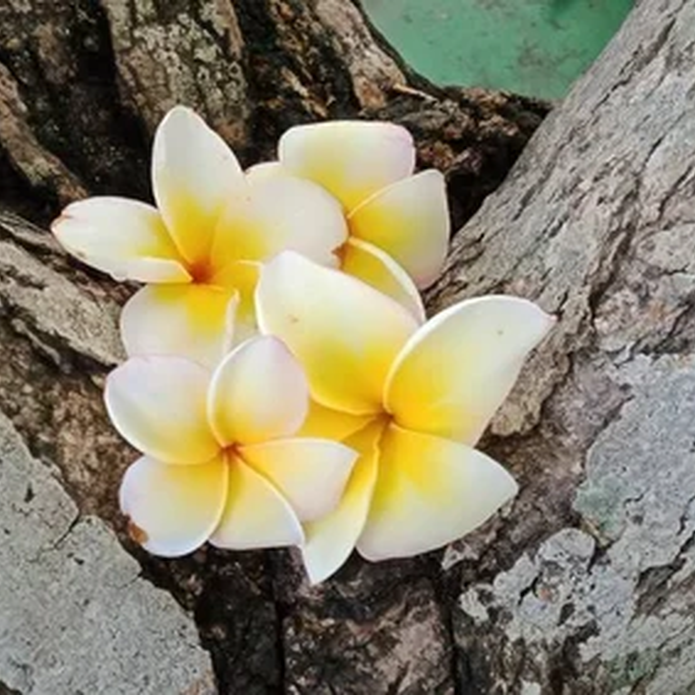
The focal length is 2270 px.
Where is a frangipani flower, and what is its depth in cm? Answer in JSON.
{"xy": [399, 406], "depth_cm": 58.9}
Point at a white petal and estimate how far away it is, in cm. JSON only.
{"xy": [465, 367], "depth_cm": 57.9}
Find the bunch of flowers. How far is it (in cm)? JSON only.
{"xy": [298, 349], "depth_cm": 58.5}
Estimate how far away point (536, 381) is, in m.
0.614
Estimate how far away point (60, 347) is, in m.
0.609
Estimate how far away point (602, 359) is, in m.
0.604
